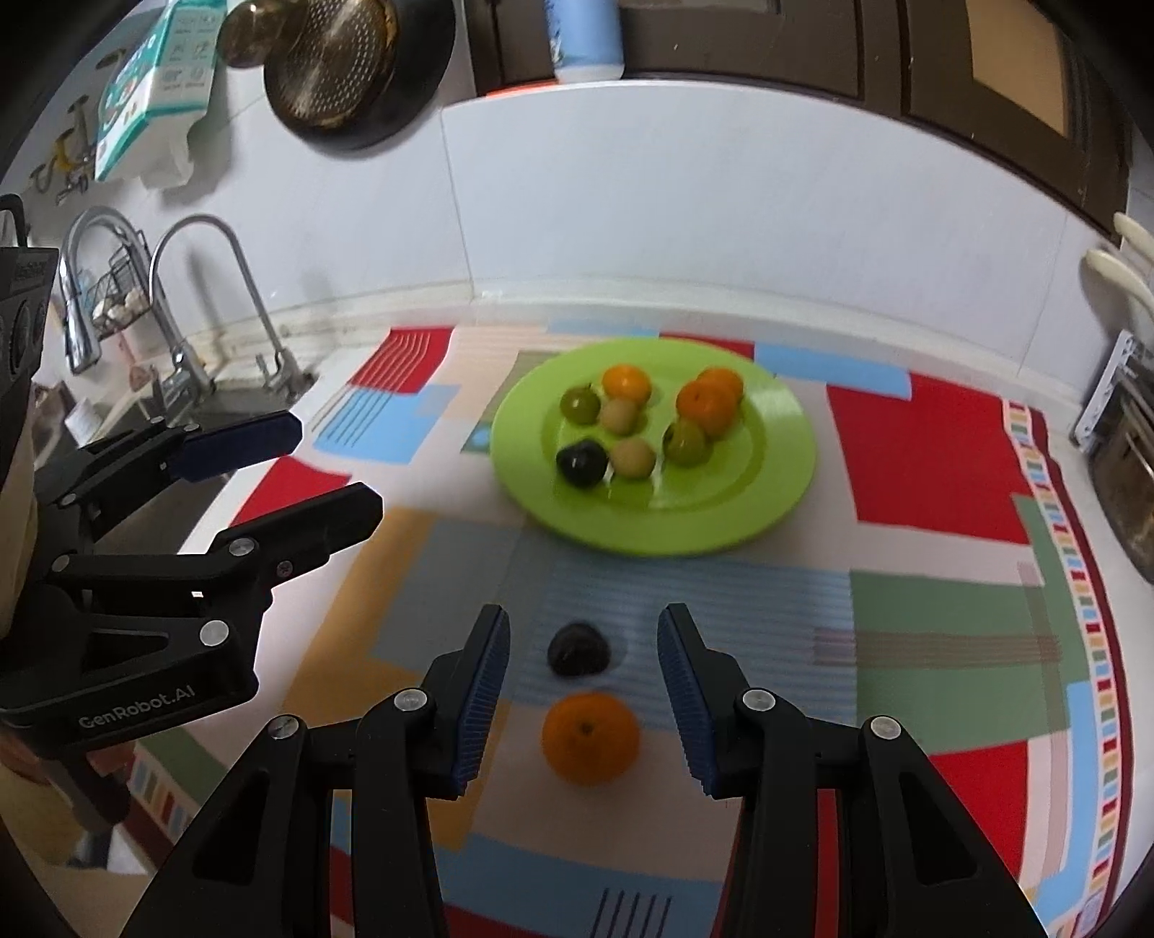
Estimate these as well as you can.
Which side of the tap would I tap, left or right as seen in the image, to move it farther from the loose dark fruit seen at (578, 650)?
right

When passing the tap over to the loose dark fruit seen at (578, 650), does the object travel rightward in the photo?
yes

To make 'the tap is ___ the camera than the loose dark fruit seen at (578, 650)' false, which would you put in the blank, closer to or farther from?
closer to

